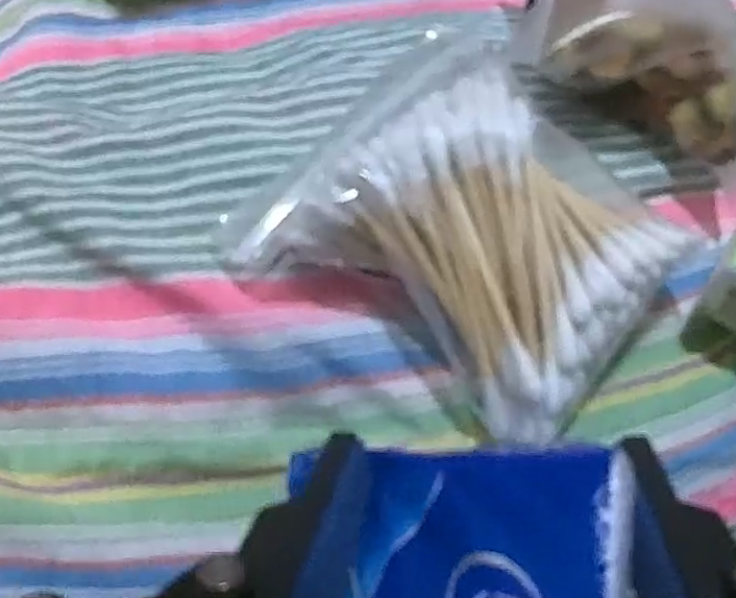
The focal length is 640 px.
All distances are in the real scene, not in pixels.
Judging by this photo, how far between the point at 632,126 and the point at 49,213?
0.524ft

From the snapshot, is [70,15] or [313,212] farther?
[70,15]

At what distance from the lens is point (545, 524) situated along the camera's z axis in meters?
0.091

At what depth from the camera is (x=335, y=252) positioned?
0.135m

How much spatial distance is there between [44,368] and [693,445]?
15.4 centimetres

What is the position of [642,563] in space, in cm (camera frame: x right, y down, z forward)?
(4.3, 4.4, 9.1)

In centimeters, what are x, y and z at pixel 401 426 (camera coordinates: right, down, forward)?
(0.7, 2.8, 13.9)

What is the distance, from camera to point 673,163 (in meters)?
0.168

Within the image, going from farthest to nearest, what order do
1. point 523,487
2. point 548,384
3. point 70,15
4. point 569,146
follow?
point 70,15 → point 569,146 → point 548,384 → point 523,487

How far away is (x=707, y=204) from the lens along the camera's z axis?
6.71 inches

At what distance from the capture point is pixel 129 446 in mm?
129

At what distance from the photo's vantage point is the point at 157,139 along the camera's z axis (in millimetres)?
155

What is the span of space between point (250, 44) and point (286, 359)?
10.0 cm

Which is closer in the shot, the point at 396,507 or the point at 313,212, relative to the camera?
the point at 396,507

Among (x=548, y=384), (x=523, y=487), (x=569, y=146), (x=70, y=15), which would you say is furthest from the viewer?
(x=70, y=15)

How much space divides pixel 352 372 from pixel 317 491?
0.044m

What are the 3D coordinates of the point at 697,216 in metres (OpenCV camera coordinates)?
(0.096, -0.025, 0.168)

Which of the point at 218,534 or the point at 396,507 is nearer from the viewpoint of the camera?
the point at 396,507

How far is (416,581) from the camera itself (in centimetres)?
9.8

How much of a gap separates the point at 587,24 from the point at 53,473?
0.159 m

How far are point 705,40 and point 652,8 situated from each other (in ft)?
0.065

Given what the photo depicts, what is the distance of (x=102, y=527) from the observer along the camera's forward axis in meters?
0.122

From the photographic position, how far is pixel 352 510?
0.343 ft
